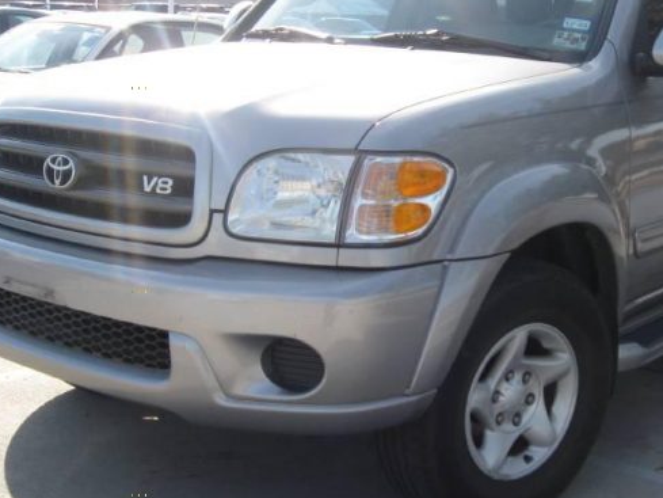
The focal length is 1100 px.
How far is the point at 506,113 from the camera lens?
3.26 meters

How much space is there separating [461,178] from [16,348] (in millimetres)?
1426

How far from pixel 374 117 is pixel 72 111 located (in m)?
0.94

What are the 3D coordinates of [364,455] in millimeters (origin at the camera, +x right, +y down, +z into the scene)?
(121, 758, 4075)

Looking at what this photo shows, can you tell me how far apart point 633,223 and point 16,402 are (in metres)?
2.53

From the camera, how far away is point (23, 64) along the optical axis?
355 inches

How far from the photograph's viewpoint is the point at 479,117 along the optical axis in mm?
3178

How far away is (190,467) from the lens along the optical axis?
3943mm

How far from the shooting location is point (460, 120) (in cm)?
312

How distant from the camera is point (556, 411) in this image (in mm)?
3566

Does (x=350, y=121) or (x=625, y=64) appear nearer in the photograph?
(x=350, y=121)

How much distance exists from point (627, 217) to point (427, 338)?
3.64ft

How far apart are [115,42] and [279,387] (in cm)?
629

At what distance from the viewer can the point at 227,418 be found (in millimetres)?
3054

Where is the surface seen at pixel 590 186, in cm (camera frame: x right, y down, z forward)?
(83, -20, 348)

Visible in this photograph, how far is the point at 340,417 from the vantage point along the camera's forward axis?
2.98 metres

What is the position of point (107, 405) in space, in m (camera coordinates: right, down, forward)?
(-0.89, 0.62, 4.47)

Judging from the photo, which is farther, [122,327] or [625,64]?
[625,64]

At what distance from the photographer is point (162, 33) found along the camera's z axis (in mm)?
9100

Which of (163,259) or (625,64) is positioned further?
(625,64)

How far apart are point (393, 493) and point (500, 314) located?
2.96 feet
